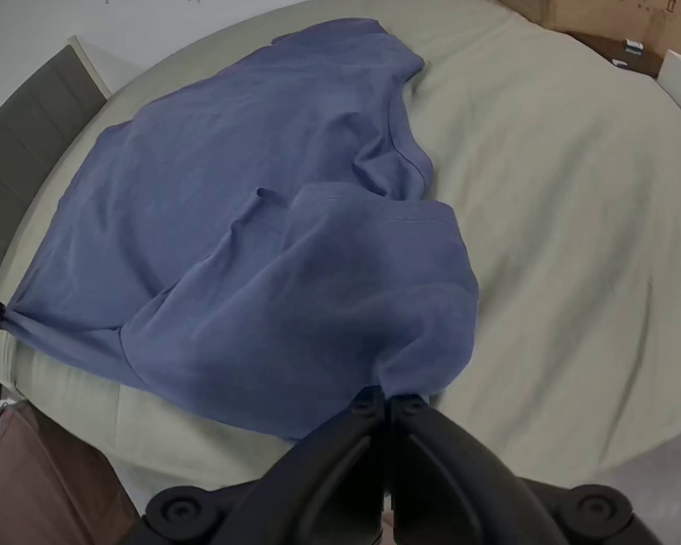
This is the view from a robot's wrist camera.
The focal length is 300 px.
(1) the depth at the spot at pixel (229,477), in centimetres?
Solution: 14.3 cm
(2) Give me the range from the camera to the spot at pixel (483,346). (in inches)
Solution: 5.4 in
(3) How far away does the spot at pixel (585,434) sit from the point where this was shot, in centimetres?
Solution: 10.2 cm
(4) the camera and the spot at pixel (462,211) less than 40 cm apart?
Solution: yes
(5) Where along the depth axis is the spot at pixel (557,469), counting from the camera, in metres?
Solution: 0.100 m
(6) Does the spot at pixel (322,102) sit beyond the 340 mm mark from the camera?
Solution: no
